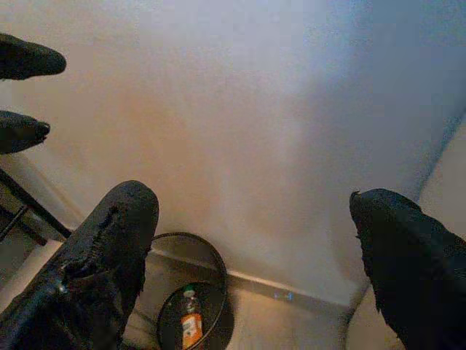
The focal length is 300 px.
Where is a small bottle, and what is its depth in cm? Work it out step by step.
Pixel: (191, 321)
Endpoints: (182, 317), (200, 317)
Apparent span = 200 − 182 = 18 px
Actual span ≈ 5.2 cm
Distance = focal length × actual span / apparent span = 300 × 5.2 / 18 = 86.7 cm
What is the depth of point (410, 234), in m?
0.072
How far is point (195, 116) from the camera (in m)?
0.430
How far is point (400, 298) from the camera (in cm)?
7.5
